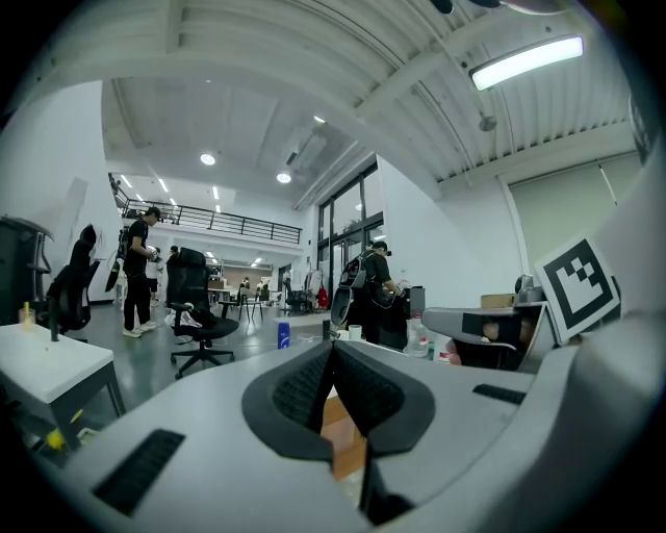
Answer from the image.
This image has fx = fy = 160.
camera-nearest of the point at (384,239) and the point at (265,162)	point at (384,239)
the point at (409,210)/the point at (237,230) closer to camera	point at (409,210)
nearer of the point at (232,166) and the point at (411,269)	point at (411,269)
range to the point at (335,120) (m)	1.23
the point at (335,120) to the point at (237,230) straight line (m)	6.29
